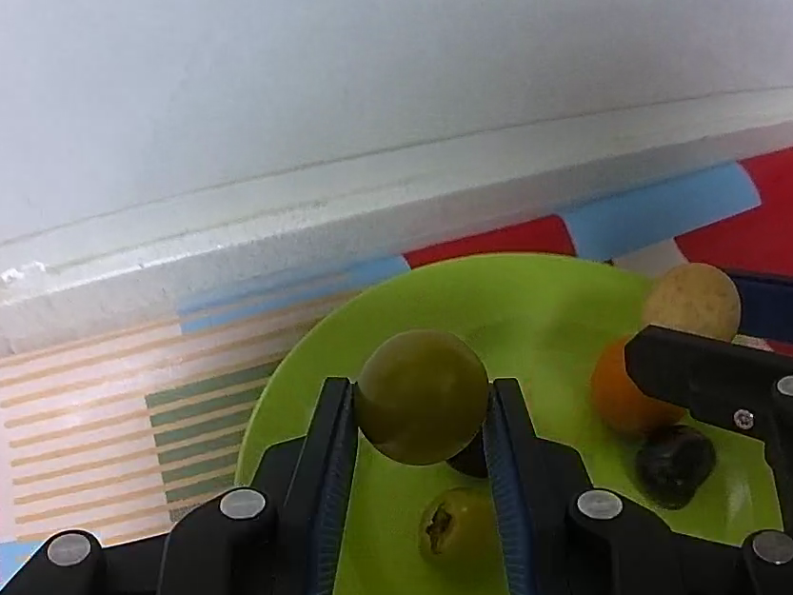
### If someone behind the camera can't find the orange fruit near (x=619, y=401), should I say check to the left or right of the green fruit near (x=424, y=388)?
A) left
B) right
B

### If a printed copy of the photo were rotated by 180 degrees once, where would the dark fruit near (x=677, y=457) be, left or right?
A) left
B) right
A

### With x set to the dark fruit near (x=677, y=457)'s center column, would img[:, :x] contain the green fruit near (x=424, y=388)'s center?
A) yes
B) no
A

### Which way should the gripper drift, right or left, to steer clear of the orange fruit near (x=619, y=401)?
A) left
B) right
A

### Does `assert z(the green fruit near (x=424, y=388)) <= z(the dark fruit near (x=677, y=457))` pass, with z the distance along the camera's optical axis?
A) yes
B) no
A

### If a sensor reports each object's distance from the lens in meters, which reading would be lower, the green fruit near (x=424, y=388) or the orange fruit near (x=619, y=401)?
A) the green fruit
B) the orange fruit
A

